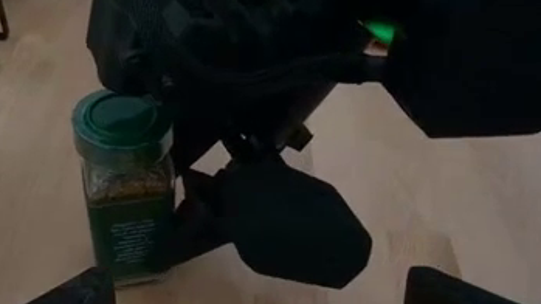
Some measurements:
- the spot at pixel (x=441, y=197) to the spot at pixel (x=499, y=39) depth separation: 9.0 in.
- estimated depth of the spot at pixel (x=5, y=48): 17.0 in.
- further back: the spot at pixel (x=510, y=259) or the spot at pixel (x=338, y=154): The spot at pixel (x=338, y=154).
- the spot at pixel (x=532, y=69) distance from viewpoint: 5.8 in.
